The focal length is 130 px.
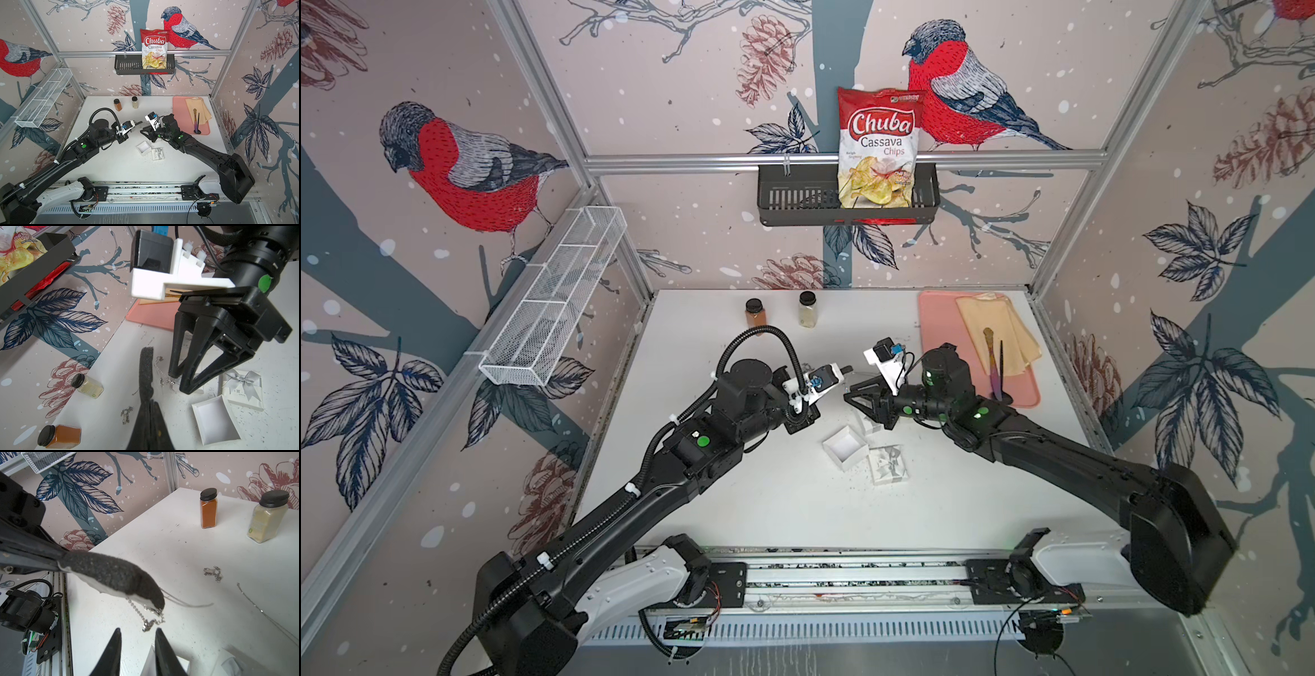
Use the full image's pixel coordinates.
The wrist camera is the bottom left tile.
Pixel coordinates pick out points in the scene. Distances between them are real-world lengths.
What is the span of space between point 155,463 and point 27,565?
2.437 feet

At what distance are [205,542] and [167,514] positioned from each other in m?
0.238

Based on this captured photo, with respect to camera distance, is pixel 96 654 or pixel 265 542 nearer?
pixel 96 654

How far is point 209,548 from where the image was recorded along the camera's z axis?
391mm

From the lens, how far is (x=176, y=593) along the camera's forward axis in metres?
0.335

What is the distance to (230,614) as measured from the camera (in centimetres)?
27.6

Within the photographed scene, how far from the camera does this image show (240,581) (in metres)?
0.311

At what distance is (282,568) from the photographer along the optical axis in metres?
0.302

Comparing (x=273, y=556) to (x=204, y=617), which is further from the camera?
(x=273, y=556)

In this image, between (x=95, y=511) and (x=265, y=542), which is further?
(x=95, y=511)

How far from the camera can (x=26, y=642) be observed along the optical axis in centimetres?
37.1

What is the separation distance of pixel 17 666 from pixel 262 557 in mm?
719

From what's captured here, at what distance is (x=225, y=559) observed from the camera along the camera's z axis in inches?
14.00

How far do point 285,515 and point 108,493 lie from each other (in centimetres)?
63.3

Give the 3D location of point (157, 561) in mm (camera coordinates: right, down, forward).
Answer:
(25, -8, 421)

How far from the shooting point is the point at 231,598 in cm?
29.3

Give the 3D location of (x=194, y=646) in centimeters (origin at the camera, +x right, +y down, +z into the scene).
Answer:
(8.6, 15.2, 25.9)

